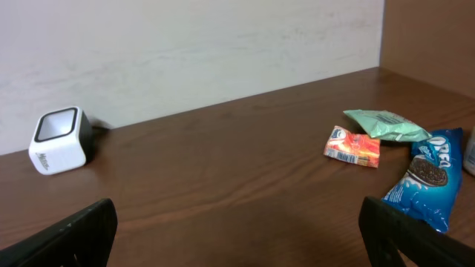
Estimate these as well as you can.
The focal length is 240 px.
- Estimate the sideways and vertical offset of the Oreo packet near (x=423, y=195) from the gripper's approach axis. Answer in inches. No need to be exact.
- 8in to the right, then 4in down.
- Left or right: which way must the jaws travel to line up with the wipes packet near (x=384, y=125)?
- Right.
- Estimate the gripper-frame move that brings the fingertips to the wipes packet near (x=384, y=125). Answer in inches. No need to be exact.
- 9in to the right, then 3in down, then 10in forward.
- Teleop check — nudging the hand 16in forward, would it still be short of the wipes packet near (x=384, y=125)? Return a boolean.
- False
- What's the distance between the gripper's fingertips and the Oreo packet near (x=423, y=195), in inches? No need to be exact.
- 11in.
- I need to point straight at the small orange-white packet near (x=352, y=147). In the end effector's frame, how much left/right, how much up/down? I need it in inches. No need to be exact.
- 7in to the right, then 4in down.
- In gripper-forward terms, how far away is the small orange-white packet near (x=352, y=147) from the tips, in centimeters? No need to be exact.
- 24cm.
